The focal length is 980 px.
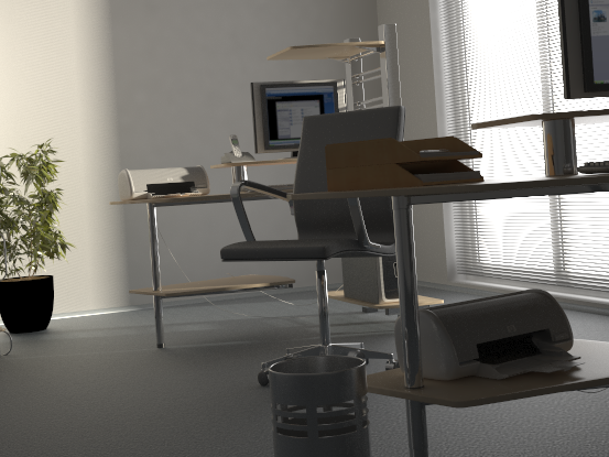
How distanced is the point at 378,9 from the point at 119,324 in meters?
2.99

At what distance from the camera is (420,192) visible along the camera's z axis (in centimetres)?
202

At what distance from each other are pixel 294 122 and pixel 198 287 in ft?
3.39

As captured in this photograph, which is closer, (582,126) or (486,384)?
(486,384)

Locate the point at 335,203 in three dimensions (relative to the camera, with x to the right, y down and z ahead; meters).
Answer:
(0.13, -0.10, 3.98)

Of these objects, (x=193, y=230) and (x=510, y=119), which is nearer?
(x=510, y=119)

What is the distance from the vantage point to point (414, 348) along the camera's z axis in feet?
7.20

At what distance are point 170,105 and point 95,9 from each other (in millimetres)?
792

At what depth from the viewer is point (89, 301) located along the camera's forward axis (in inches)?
253

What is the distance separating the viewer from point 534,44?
5384 mm

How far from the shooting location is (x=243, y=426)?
3.13 metres

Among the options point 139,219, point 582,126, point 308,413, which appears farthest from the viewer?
point 139,219

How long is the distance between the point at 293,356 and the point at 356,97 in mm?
2146

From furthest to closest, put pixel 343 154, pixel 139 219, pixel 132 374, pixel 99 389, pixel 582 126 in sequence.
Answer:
pixel 139 219
pixel 582 126
pixel 132 374
pixel 99 389
pixel 343 154

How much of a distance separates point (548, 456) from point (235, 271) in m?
4.34

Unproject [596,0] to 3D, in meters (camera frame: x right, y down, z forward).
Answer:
(0.77, -0.60, 2.56)

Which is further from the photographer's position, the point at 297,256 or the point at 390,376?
the point at 297,256

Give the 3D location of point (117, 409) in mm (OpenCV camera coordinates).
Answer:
(-666, 642, 3519)

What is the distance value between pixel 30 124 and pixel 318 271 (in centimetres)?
316

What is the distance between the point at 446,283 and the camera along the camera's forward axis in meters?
6.45

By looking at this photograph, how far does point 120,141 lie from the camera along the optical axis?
647 centimetres

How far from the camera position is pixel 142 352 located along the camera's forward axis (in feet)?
15.5

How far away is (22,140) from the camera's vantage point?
625 centimetres
